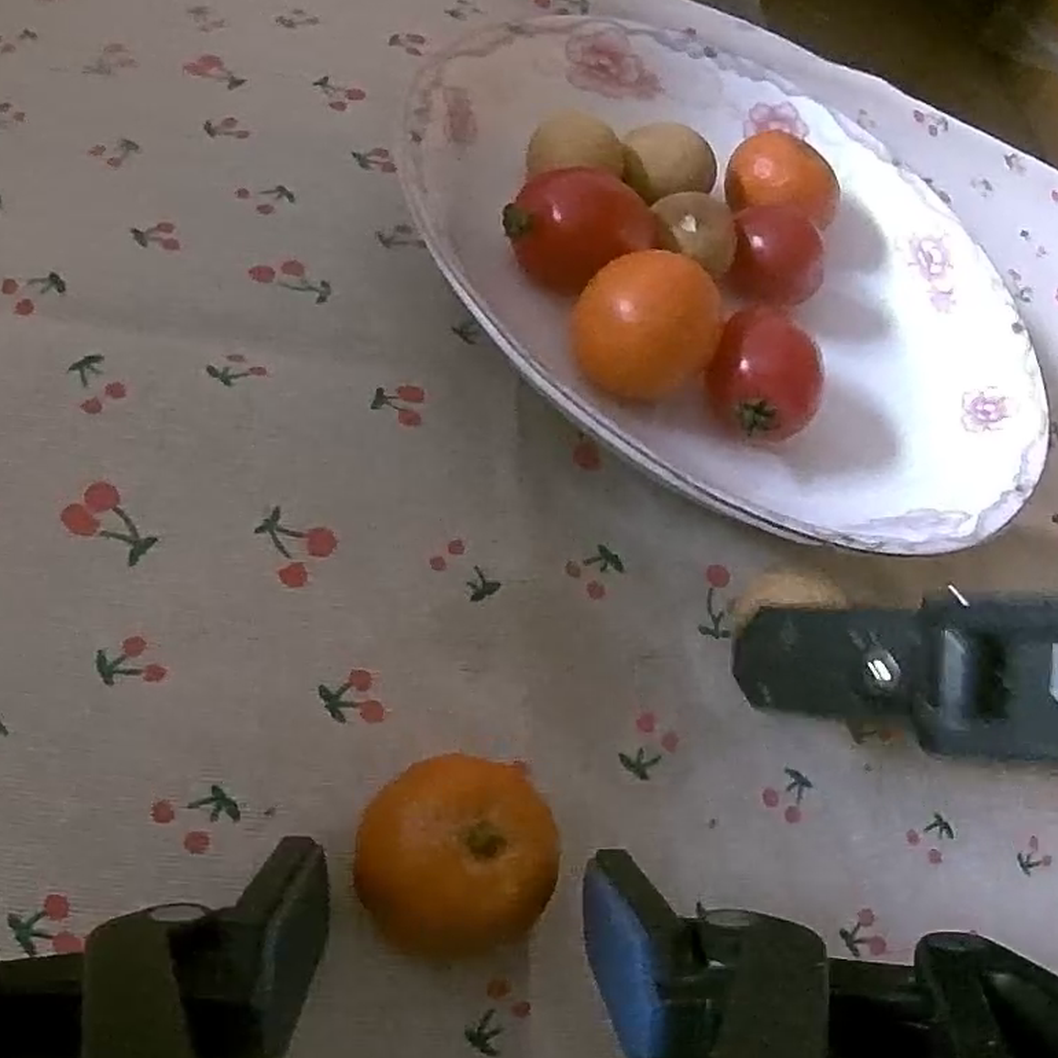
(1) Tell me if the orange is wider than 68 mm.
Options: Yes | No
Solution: No
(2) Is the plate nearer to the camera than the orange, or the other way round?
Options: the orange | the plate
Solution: the orange
